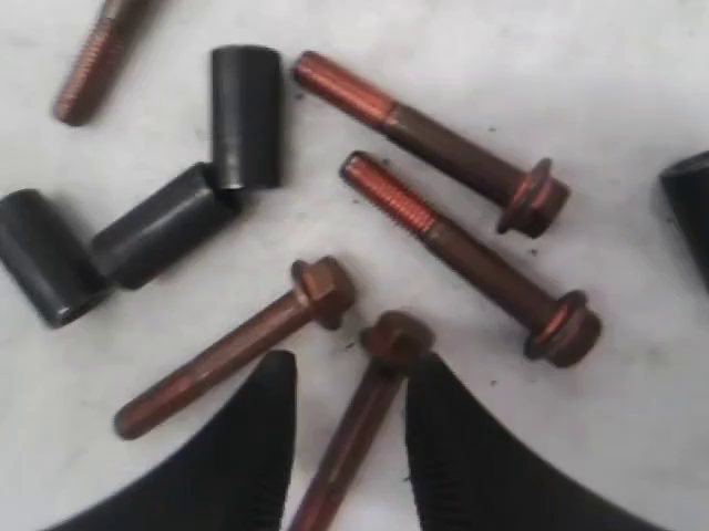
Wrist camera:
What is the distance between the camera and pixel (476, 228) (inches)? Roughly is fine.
6 inches
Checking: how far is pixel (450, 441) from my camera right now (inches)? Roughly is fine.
3 inches
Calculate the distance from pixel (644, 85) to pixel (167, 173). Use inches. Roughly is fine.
5 inches
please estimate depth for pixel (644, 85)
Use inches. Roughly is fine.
5 inches
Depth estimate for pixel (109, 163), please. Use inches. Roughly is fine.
6 inches
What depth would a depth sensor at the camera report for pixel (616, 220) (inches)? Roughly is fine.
5 inches
